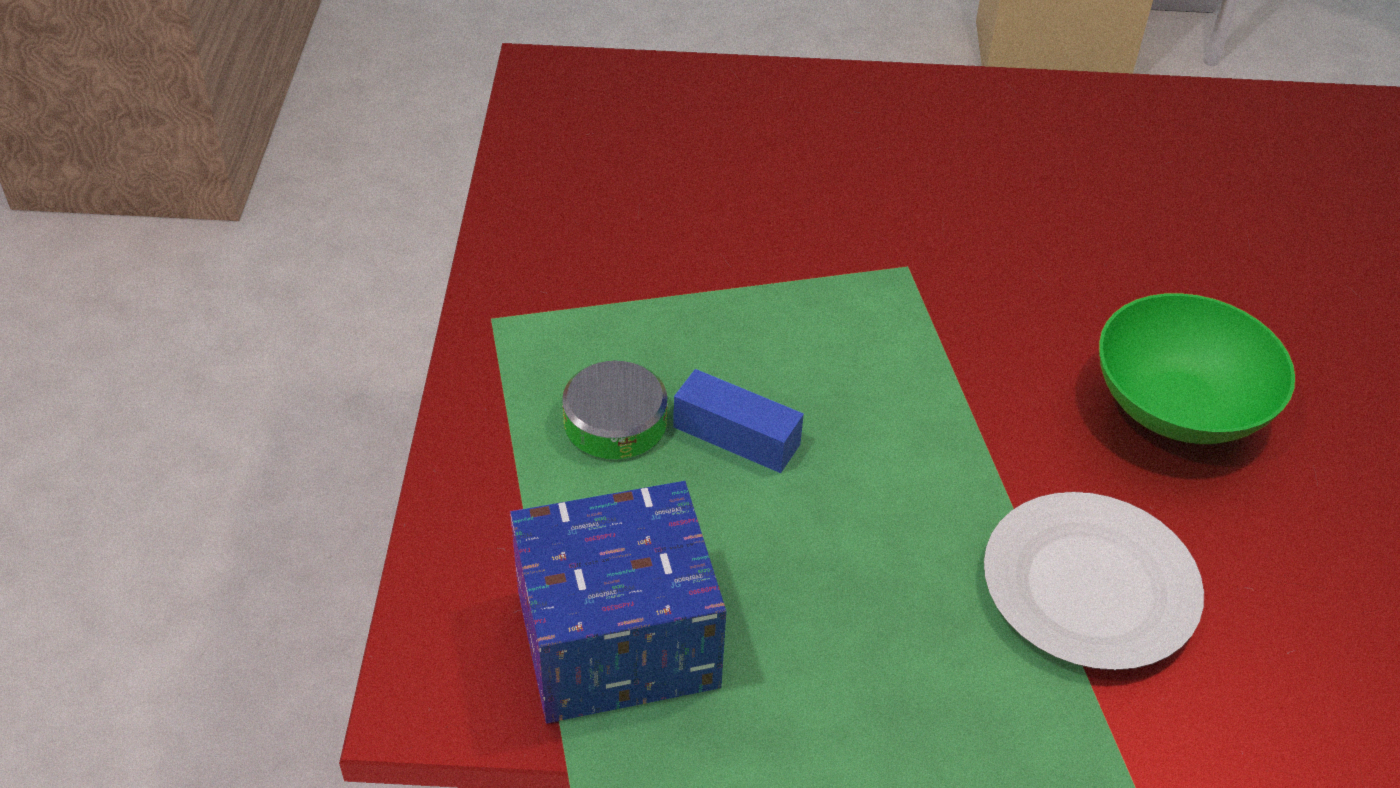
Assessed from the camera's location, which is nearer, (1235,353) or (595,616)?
(595,616)

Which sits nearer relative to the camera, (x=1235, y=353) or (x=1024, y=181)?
(x=1235, y=353)

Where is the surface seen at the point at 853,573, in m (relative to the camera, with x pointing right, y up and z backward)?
(0.117, -0.137, -1.198)

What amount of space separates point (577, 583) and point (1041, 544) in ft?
1.238

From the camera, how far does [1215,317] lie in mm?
1345

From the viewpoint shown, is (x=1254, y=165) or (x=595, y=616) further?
(x=1254, y=165)

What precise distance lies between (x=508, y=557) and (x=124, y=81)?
4.882ft

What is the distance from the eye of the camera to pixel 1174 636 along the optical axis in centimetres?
114.9

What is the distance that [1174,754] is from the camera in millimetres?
1100

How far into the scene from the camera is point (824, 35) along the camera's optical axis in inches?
116.56

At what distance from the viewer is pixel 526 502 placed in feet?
4.057

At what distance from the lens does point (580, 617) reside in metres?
1.048

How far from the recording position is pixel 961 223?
147.9 centimetres

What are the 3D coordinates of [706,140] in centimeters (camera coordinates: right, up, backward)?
(0.6, 25.0, -155.4)

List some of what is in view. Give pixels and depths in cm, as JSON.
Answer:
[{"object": "bowl", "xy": [1195, 368], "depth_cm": 135.0}, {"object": "block", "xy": [738, 420], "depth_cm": 125.0}]

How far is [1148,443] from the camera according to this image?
129.7cm

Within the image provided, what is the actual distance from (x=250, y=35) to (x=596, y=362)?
1.490 m

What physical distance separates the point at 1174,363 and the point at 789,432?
35.9cm
